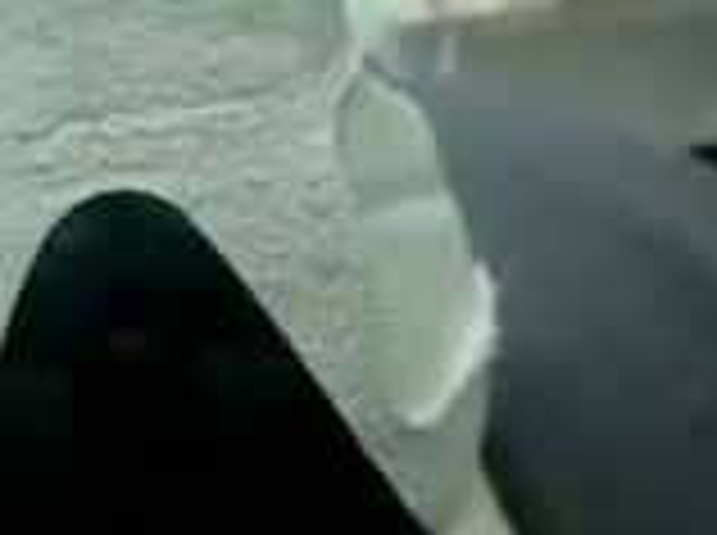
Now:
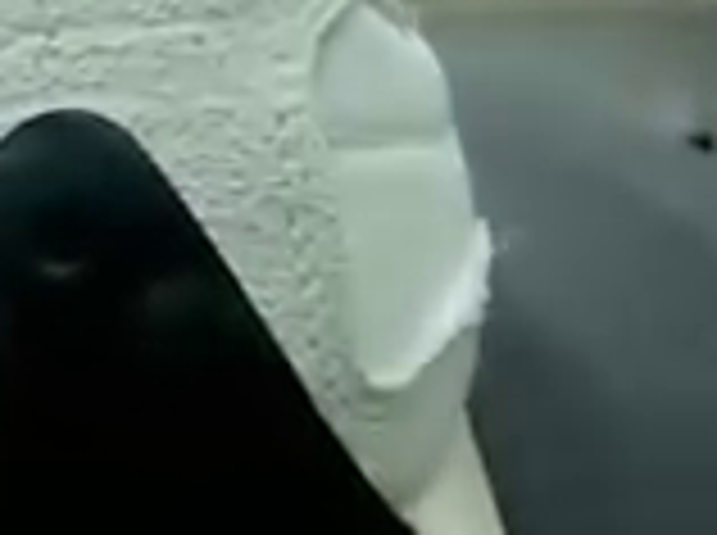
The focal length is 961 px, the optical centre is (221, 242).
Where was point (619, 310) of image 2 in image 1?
[598, 330]
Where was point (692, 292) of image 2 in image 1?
[673, 307]
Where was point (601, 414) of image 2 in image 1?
[564, 434]
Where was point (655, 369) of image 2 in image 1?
[625, 386]
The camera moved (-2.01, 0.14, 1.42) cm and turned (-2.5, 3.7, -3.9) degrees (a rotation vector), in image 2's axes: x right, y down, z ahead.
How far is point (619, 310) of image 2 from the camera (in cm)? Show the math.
Match in image 1: (598, 330)
Lens distortion: too large to triangulate
Estimated depth: about 23.4 cm
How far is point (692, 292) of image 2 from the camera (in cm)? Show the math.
Match in image 1: (673, 307)
Lens distortion: too large to triangulate
Estimated depth: about 23.9 cm
